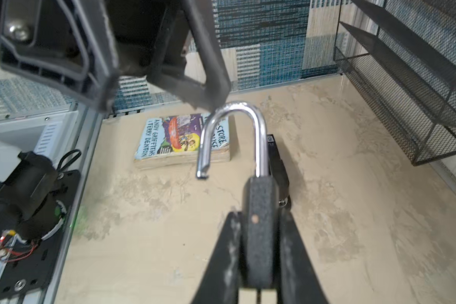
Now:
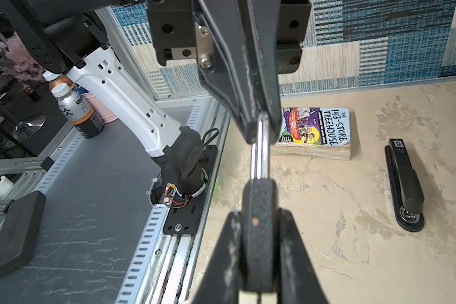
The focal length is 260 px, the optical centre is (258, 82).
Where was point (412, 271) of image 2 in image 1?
hidden
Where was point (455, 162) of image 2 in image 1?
[312, 148]
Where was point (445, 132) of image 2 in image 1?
[305, 123]
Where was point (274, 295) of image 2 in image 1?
on the gripper
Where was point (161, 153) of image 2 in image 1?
out of view
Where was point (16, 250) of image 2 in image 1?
out of view
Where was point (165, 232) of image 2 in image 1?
out of view
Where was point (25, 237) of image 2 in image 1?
out of view
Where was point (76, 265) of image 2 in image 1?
out of view
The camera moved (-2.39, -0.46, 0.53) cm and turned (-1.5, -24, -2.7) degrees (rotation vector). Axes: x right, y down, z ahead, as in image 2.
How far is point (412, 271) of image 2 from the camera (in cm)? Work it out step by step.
Match in image 1: hidden, so can't triangulate
Depth by eye ≈ 38.1 cm
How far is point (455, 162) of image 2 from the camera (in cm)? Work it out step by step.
Match in image 1: (312, 148)
Lens distortion: small
With the camera's turn undone = (312, 148) rotated by (1.5, 24, 2.7) degrees = (440, 159)
Parallax in x = 440 - 455 = -15 px
Pixels from centre = 440 - 258 = 182 px
Depth = (focal length · move right - pixels from centre · move ahead) / parallax = (260 · (-2.39) - 182 · 0.53) / (-15) = (-621.4 - 96.46) / (-15) = -717.86 / (-15) = 47.9 cm
